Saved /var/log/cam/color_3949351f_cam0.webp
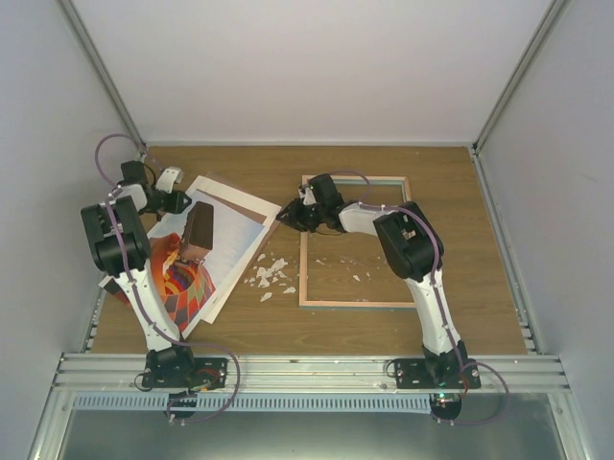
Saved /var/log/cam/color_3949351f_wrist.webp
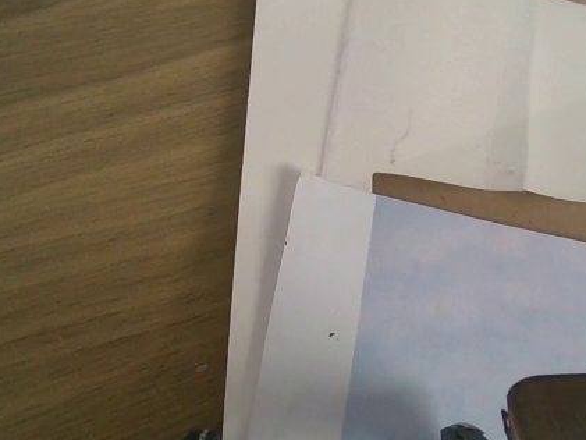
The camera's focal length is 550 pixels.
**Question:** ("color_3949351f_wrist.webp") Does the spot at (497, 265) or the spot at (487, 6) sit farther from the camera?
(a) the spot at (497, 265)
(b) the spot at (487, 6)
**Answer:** (b)

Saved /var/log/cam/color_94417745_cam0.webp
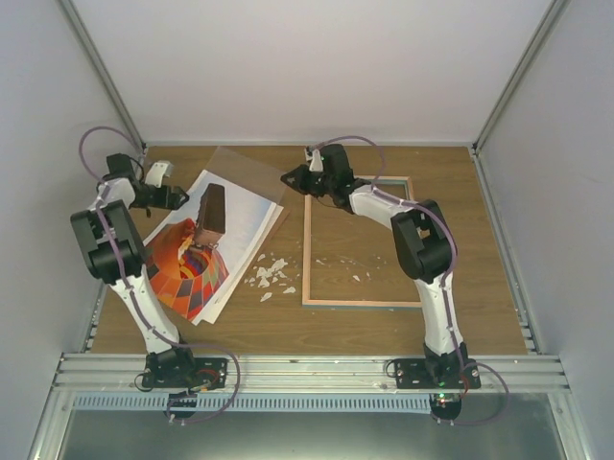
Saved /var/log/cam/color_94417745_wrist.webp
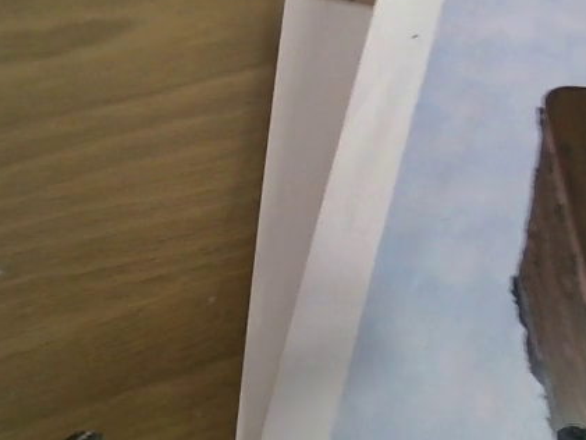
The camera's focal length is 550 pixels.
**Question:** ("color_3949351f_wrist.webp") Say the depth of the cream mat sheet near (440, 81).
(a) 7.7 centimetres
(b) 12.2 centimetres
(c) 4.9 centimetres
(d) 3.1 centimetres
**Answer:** (b)

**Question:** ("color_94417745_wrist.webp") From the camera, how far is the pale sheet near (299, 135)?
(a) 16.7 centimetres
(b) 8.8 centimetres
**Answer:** (a)

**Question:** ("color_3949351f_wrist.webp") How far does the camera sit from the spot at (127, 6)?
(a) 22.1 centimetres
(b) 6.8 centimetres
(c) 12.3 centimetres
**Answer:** (c)

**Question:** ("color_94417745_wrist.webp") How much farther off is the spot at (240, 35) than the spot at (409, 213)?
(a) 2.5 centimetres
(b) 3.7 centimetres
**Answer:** (a)

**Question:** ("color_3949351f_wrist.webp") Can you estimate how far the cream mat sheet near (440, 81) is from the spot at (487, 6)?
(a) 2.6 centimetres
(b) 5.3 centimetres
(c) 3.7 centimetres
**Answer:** (a)

